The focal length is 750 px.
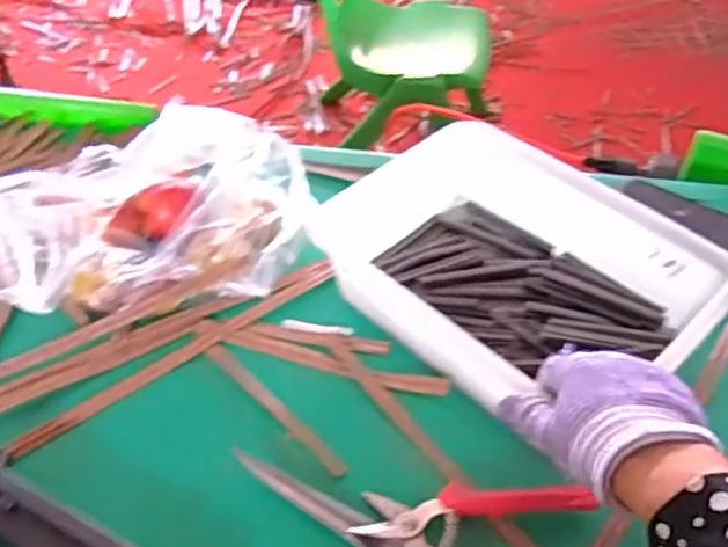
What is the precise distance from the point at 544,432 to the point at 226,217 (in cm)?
32.2

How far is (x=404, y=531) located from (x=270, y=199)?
0.296m

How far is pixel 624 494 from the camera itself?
36.3 centimetres

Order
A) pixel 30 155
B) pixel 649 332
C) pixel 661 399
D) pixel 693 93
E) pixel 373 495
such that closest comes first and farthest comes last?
pixel 661 399 → pixel 373 495 → pixel 649 332 → pixel 30 155 → pixel 693 93

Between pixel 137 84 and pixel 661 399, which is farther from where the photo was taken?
pixel 137 84

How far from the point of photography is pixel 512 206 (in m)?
0.653

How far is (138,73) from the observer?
1730 mm

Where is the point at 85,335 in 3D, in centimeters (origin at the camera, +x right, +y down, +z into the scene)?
(-21.0, 4.7, 56.1)

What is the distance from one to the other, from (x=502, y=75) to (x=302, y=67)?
1.549 feet

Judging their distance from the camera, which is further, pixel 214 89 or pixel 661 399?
pixel 214 89

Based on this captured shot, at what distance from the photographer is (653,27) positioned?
1844mm

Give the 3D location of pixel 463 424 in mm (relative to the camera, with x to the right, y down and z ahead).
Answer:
(70, 106, 530)

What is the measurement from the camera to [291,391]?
54.2cm

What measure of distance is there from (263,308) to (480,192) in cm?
22.4

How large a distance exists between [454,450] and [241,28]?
5.208ft

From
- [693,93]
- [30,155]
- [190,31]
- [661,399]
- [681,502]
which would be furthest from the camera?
[190,31]

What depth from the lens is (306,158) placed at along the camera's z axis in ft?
2.081

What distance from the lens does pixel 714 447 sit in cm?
36.9

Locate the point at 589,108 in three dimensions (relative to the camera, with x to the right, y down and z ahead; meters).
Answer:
(0.498, -0.364, 1.668)

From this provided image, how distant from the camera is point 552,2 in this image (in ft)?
6.453

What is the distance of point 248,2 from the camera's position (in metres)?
1.980

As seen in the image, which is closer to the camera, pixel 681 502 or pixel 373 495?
pixel 681 502

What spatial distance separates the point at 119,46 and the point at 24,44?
223 millimetres
